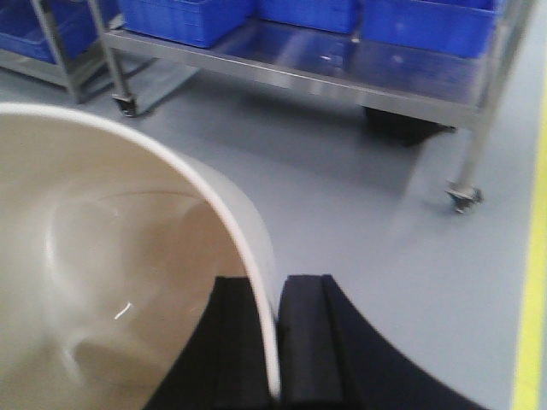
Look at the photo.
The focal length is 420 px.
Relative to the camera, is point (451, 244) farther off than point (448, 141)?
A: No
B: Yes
A
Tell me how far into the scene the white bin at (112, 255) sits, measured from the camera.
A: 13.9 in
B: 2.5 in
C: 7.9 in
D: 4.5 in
C
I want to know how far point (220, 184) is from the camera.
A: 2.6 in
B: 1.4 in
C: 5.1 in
C
